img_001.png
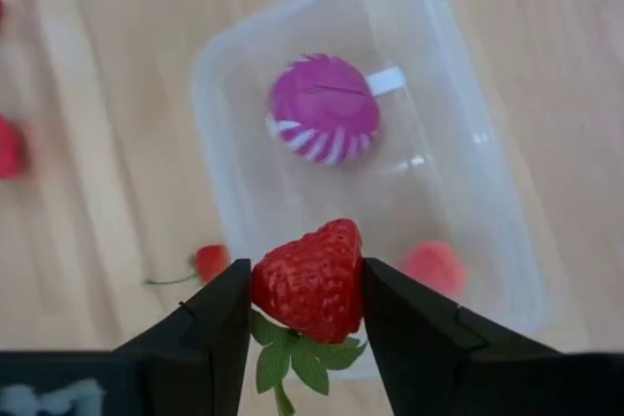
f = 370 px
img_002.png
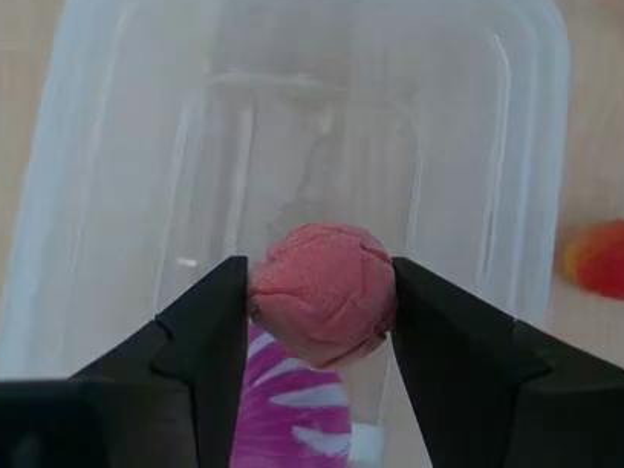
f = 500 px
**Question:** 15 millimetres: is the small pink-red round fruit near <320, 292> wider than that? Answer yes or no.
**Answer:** Yes

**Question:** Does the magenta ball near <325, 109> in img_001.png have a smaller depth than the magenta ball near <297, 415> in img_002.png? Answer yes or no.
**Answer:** No

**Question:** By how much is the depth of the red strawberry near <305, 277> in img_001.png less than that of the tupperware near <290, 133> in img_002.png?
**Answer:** 75 millimetres

